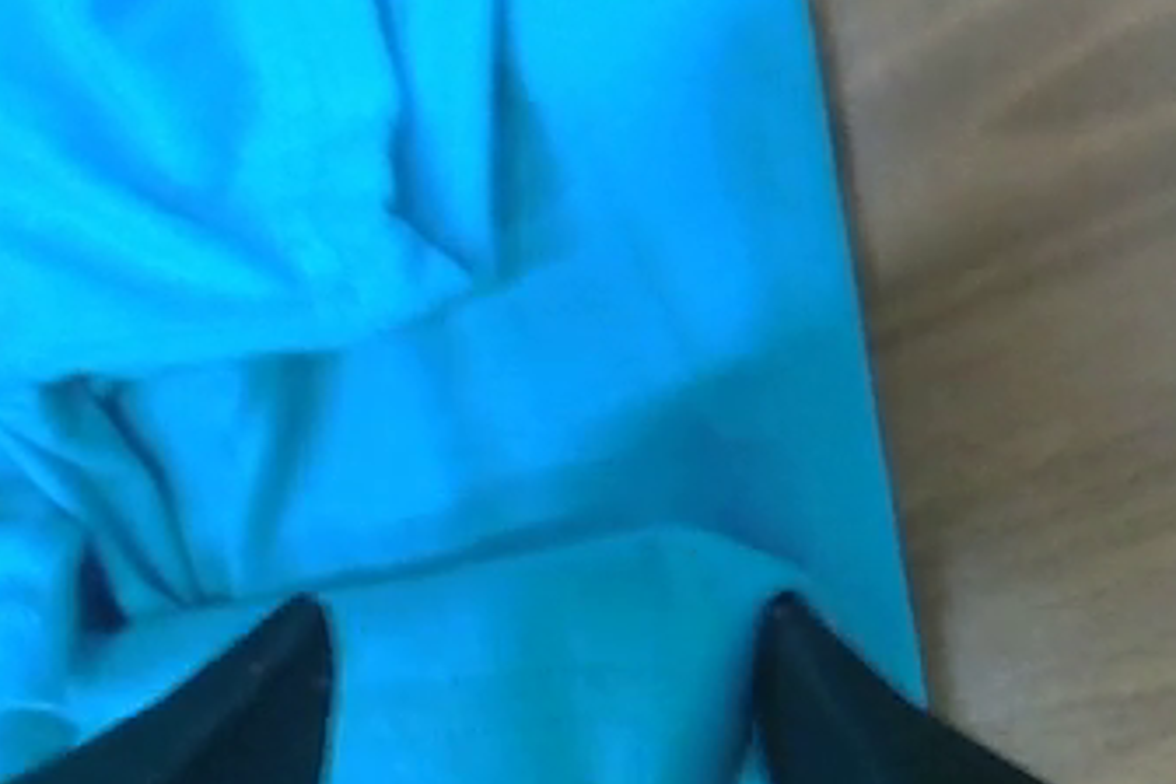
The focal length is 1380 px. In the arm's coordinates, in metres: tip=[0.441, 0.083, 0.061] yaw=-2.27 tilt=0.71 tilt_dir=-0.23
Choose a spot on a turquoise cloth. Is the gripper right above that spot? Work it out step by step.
Turquoise cloth: pixel (169, 89)
Going straight down, the gripper lands at: (649, 527)
Error right in the image ≈ -0.063 m
Error up in the image ≈ 0.057 m
Image right, in the arm's axes = (cos(yaw), sin(yaw)) = (cos(-2.27), sin(-2.27)) = (-0.644, -0.765)
Image up, in the arm's axes = (-sin(yaw), cos(yaw)) = (0.765, -0.644)
Move = error right × image right + error up × image up = -0.063 × (-0.644, -0.765) + 0.057 × (0.765, -0.644) = (0.084, 0.011) m
Goal = tip + move = (0.441, 0.083) + (0.084, 0.011) = (0.525, 0.094) m
Distance to move = √(0.084² + 0.011²) = 0.085 m
Lined up (within 0.02 m)? 0.085 ≥ 0.02, so no
